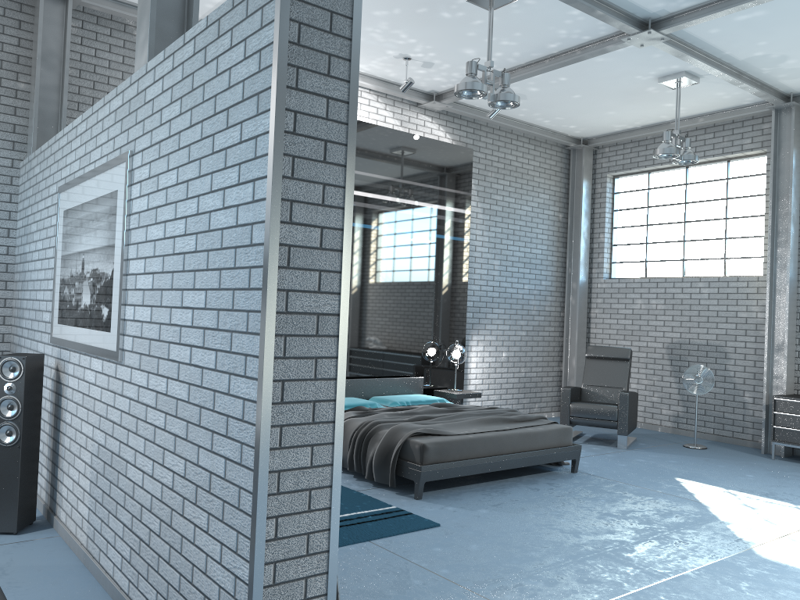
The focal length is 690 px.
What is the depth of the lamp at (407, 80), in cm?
711.9
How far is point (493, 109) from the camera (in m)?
7.84
